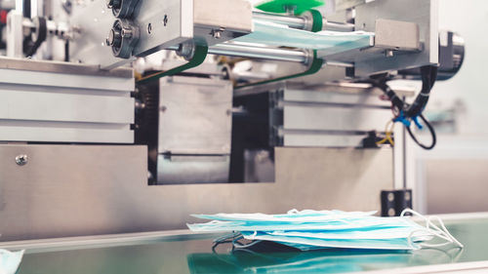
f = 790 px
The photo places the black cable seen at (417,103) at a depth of eighty-two centimetres.
